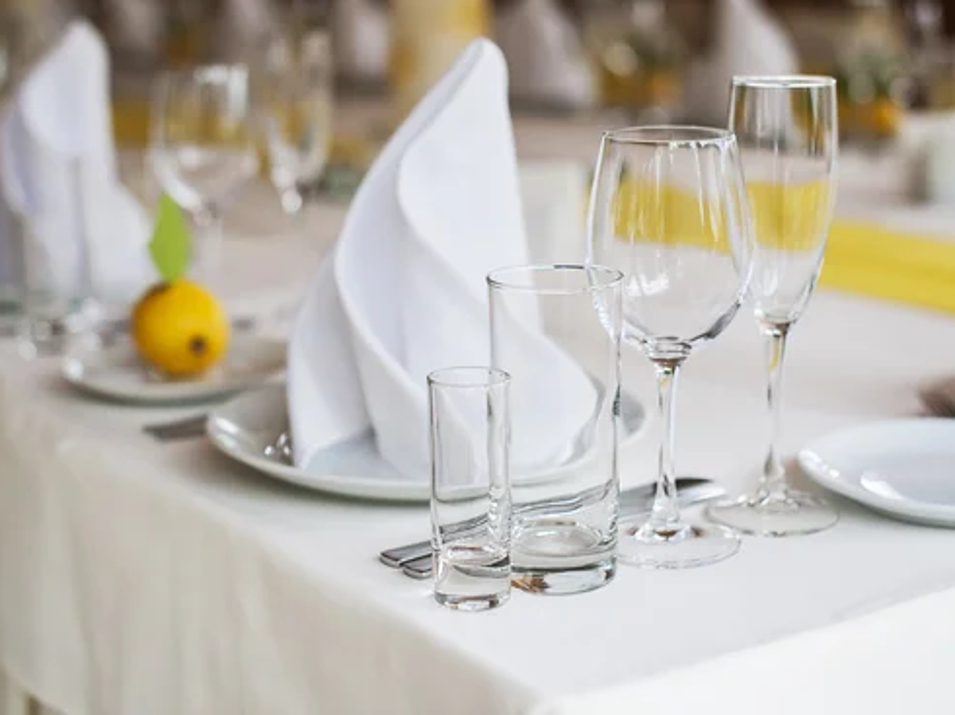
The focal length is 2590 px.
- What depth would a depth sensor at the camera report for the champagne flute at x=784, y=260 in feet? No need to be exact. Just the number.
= 4
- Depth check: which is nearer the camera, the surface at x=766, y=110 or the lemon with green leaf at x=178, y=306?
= surface at x=766, y=110
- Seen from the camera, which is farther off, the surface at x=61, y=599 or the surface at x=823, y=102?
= surface at x=61, y=599
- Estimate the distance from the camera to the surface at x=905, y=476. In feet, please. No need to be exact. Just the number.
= 5
